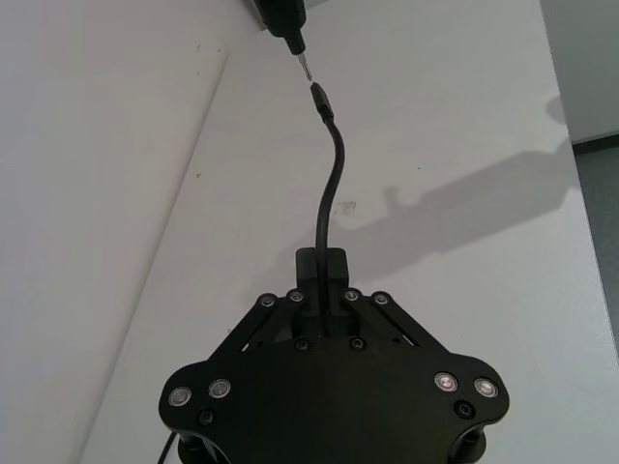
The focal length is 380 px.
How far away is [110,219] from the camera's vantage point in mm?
550

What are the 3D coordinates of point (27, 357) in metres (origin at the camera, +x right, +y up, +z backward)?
(-0.320, -0.148, -0.426)

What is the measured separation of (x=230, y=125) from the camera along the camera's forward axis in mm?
736

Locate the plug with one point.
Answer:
[319, 100]

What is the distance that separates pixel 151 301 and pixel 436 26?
0.603 metres

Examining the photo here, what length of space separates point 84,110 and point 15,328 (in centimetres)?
29.8

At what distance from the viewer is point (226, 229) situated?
55.3cm

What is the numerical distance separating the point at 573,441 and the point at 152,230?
586 millimetres

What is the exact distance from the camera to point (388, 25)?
67.1 cm

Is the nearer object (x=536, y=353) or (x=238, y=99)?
(x=536, y=353)

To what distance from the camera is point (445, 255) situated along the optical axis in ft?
1.255

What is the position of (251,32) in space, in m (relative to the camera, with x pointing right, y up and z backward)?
(-0.157, 0.515, -1.006)

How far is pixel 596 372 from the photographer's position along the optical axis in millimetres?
273

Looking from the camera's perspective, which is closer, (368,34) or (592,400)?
(592,400)

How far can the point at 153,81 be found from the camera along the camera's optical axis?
2.172 feet

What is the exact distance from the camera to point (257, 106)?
2.419 ft

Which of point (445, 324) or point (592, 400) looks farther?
point (445, 324)

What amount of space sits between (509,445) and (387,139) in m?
0.375
